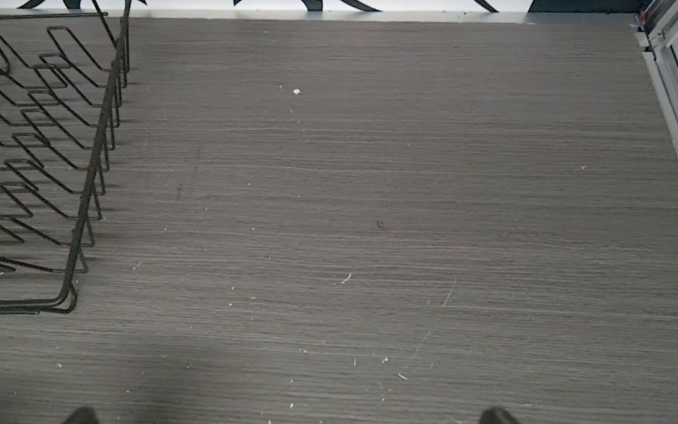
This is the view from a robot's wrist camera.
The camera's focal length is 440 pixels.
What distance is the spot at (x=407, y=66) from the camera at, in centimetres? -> The spot at (x=407, y=66) sits about 52.5 centimetres away.
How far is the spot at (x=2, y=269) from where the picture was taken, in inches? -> Looks like 16.1 inches.
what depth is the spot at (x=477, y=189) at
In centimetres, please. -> Maybe 46.4 centimetres.
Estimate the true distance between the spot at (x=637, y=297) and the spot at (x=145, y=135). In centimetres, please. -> That's roughly 50.6 centimetres.
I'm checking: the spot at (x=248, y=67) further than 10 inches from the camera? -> Yes
